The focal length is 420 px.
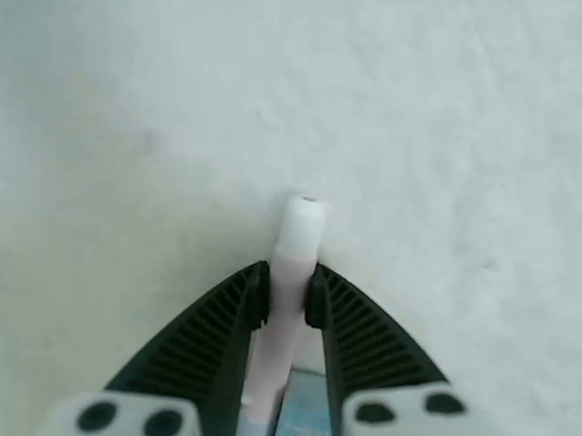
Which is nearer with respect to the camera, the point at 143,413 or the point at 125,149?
the point at 143,413

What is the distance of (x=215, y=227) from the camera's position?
0.480 feet

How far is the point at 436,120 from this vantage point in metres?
0.129

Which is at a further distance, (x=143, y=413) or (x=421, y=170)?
(x=421, y=170)

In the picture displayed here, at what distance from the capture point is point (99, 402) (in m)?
0.079

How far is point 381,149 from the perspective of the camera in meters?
0.133

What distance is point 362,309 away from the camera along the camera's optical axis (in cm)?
11.0

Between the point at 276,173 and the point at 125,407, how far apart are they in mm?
83

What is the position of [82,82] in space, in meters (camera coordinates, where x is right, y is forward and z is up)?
(-0.067, 0.136, 0.043)

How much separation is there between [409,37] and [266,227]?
0.074 meters

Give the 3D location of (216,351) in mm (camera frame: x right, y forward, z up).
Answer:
(-17, 95, -30)

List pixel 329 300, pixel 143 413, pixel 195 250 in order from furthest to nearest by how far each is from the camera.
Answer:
pixel 195 250 > pixel 329 300 > pixel 143 413

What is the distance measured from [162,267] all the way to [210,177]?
0.039 metres

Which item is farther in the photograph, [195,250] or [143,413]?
[195,250]

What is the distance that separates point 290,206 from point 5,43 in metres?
0.105

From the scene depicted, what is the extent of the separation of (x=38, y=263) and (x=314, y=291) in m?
0.106

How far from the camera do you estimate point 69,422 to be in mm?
75

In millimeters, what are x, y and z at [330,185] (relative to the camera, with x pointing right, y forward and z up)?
(13, 138, 11)

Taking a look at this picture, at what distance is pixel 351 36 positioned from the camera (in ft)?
0.407

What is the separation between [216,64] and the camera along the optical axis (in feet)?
0.427

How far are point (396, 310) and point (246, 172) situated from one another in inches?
2.85

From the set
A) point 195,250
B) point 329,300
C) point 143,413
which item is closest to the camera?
point 143,413

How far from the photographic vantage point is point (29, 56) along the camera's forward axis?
0.444 ft
